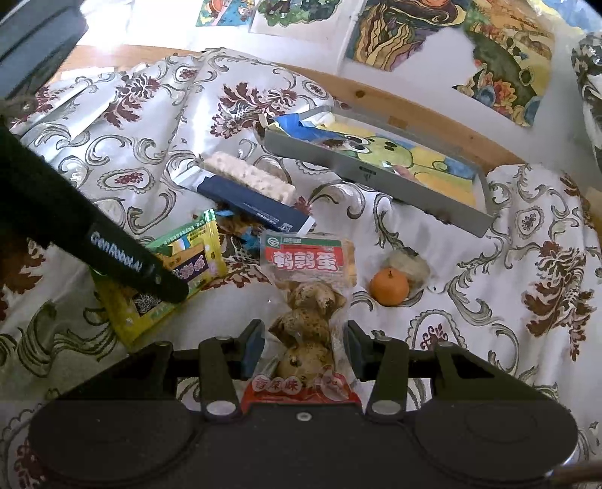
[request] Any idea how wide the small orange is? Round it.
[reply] Approximately 4 centimetres.
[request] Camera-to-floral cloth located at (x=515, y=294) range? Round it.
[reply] Approximately 27 centimetres.
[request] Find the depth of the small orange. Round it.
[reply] Approximately 25 centimetres.
